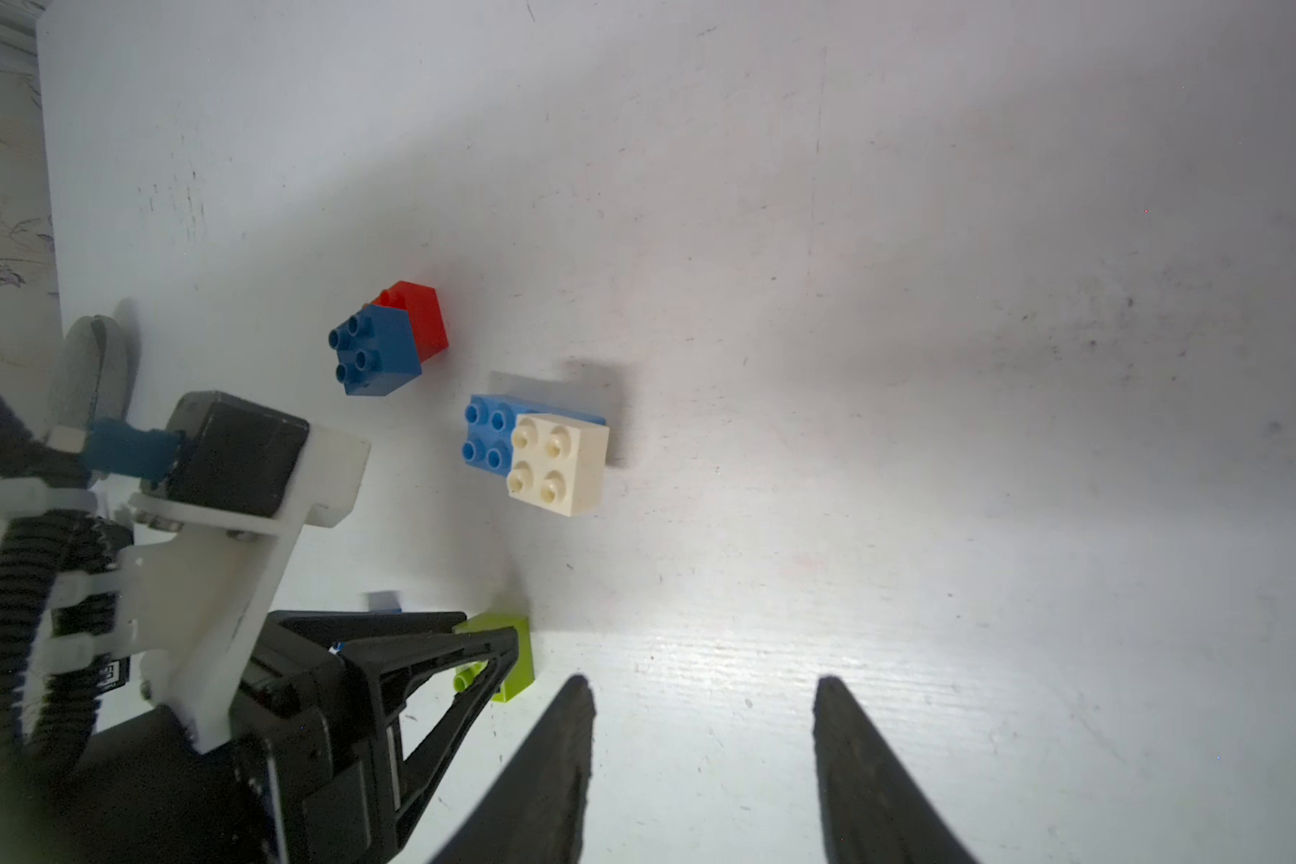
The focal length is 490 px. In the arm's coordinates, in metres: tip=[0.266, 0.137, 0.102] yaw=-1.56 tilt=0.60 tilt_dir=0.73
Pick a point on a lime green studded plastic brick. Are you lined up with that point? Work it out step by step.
Lime green studded plastic brick: at (511, 691)
Going straight down, the gripper lands at: (799, 566)
Error right in the image ≈ -0.136 m
Error up in the image ≈ -0.072 m
Image right, in the arm's axes = (cos(yaw), sin(yaw)) = (cos(-1.56), sin(-1.56)) = (0.011, -1.000)
Image up, in the arm's axes = (-sin(yaw), cos(yaw)) = (1.000, 0.011)
Move = error right × image right + error up × image up = -0.136 × (0.011, -1.000) + (-0.072) × (1.000, 0.011) = (-0.073, 0.135) m
Goal = tip + move = (0.266, 0.137) + (-0.073, 0.135) = (0.193, 0.272) m
Length of the move = √((-0.073)² + 0.135²) = 0.153 m
Lined up (within 0.02 m)? 0.153 ≥ 0.02, so no
